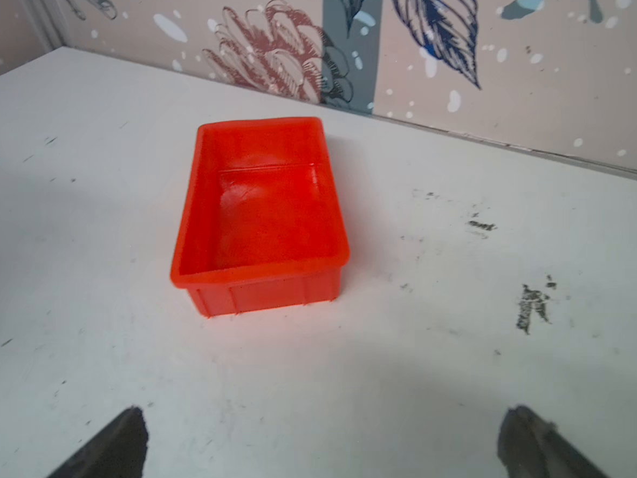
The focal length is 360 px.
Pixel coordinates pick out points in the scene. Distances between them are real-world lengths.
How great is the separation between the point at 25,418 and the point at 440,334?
0.309 meters

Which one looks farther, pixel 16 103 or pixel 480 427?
pixel 16 103

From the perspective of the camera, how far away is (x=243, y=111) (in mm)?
517

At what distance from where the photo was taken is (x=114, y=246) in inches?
14.27

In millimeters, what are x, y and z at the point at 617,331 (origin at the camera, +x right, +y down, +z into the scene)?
(245, 70, 296)

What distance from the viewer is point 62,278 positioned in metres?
0.340

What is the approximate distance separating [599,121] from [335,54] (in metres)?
0.351

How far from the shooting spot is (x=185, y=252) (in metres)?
0.284

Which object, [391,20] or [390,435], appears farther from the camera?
[391,20]

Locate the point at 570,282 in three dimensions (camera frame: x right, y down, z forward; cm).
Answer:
(22.9, 3.7, 32.7)

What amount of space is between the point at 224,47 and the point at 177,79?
0.091 meters

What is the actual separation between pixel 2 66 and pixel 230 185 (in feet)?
1.905

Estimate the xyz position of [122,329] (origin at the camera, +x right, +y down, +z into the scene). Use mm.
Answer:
(-161, 69, 307)

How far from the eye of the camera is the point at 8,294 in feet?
1.087

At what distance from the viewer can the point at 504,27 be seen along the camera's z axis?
41.3 centimetres

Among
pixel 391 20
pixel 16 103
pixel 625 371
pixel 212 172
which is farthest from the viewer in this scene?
pixel 16 103

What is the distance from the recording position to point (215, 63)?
60.8 centimetres

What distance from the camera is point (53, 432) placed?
26.0 cm

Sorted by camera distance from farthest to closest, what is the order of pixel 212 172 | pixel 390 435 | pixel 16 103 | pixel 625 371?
1. pixel 16 103
2. pixel 212 172
3. pixel 625 371
4. pixel 390 435

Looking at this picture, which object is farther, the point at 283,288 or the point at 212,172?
the point at 212,172

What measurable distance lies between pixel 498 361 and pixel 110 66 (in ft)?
2.304

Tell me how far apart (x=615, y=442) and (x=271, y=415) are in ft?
0.768

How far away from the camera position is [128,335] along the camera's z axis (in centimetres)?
30.4
